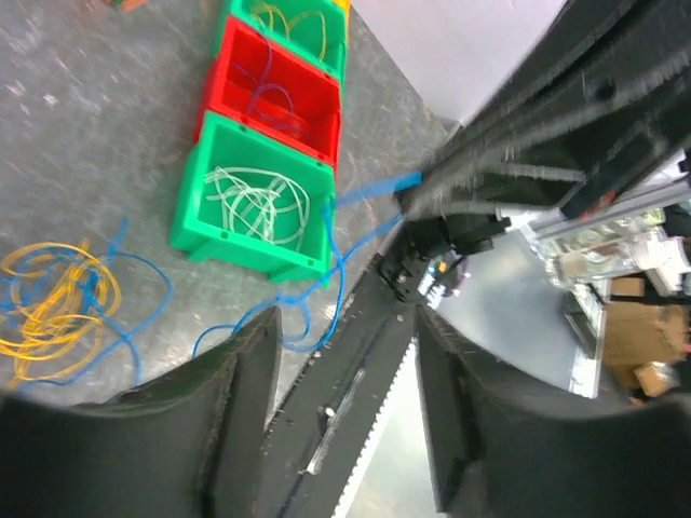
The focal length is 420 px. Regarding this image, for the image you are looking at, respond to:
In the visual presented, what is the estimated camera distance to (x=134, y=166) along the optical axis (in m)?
0.41

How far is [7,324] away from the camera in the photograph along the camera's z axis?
1.037 ft

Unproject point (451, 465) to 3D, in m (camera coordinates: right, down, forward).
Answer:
(0.021, 0.044, 0.090)

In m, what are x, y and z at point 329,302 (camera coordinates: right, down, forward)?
(-0.027, 0.051, 0.511)

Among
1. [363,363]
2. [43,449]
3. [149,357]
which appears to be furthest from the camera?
[363,363]

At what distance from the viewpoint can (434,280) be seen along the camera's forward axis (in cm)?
63.8

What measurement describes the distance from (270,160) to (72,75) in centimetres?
19.6

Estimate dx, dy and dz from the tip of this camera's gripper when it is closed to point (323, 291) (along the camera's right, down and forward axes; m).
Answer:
(-0.032, 0.019, 0.359)

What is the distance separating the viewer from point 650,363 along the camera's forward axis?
103.97 inches

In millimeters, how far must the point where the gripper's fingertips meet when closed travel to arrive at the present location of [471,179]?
75

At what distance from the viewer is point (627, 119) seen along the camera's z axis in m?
0.16

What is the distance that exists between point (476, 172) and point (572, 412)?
135 millimetres

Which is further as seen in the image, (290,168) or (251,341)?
(290,168)

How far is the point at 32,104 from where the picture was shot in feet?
1.20

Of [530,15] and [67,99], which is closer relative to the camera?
[67,99]

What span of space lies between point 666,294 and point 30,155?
1605 mm

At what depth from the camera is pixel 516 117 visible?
15.7 centimetres

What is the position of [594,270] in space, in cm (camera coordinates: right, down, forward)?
(47.6, 2.0, 82.6)

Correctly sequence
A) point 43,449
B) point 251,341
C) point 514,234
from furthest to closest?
point 514,234 > point 251,341 > point 43,449

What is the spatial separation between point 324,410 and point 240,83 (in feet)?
1.27

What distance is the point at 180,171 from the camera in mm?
435

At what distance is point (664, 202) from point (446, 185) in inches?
28.93

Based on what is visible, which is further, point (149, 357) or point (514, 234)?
point (514, 234)

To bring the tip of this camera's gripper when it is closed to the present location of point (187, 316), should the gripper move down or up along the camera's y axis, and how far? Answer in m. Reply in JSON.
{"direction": "down", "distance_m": 0.034}

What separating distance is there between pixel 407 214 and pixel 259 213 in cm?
32.7

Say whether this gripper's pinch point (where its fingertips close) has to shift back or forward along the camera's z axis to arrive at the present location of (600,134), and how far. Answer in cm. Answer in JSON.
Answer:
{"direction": "forward", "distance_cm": 1.9}

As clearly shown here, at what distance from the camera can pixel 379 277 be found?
56.9 centimetres
